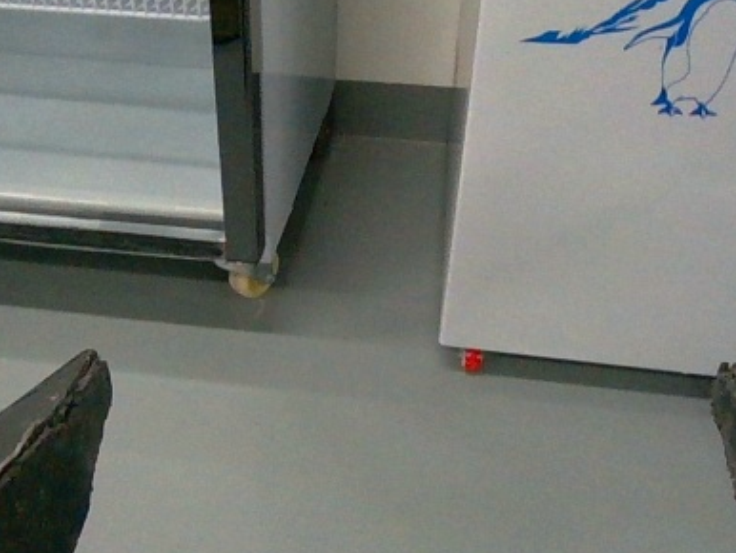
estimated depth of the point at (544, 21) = 0.594 m
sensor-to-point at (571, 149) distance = 0.663 m
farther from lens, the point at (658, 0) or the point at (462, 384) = The point at (462, 384)
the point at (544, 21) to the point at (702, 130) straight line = 0.165 m
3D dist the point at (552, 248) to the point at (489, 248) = 0.057 m
